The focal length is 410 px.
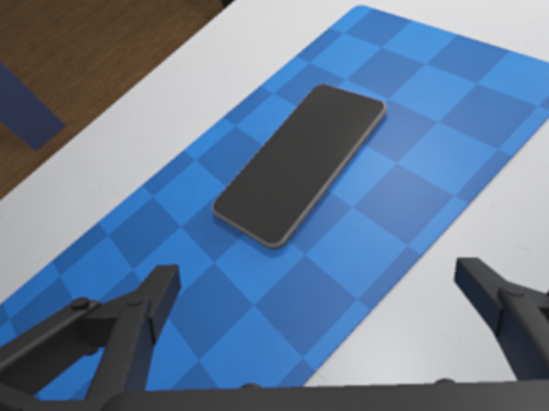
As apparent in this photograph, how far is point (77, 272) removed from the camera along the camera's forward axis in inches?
13.83

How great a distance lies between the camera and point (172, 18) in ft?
7.172

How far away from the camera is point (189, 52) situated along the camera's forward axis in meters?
0.493

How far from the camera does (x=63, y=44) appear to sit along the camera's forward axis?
239.8 cm

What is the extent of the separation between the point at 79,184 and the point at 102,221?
0.227ft

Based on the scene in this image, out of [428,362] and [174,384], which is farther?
[174,384]

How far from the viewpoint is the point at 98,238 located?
366 mm

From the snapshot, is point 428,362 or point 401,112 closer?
point 428,362

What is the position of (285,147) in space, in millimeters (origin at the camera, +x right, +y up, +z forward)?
(10, 49, 346)

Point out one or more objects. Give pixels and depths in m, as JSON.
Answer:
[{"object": "phone", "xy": [299, 165], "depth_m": 0.331}]

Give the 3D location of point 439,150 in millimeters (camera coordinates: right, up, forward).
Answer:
(126, 42, 307)

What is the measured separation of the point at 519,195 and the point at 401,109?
0.118m

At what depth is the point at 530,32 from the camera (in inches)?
13.67

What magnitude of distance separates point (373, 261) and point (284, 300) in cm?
6.6

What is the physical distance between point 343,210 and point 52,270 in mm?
255

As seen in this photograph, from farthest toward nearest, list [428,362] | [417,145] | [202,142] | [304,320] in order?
[202,142]
[417,145]
[304,320]
[428,362]

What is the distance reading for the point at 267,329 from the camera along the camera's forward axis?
0.894 feet

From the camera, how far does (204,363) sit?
0.273 meters
